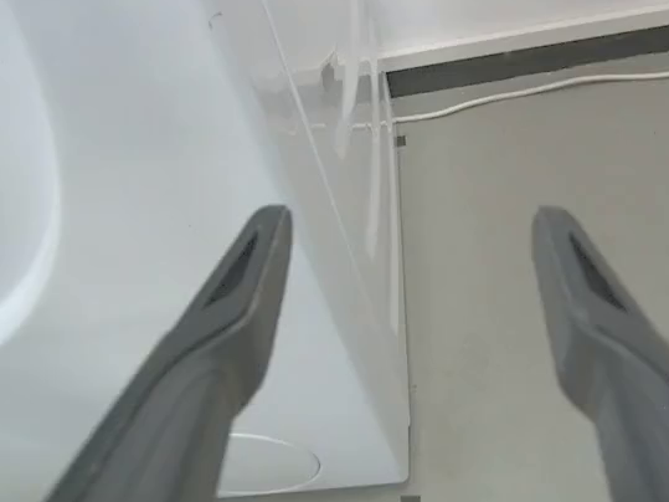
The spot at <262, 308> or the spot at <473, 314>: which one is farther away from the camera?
The spot at <473, 314>.
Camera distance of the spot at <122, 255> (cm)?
Approx. 28.0 cm.
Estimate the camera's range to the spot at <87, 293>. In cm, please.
Approx. 30.3 cm.
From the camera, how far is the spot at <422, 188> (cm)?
Approx. 71.9 cm.
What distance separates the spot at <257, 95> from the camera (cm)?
Approx. 21.9 cm.
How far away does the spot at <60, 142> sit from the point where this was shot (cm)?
Approx. 23.2 cm.
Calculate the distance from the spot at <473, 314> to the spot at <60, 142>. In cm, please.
Approx. 44.2 cm.
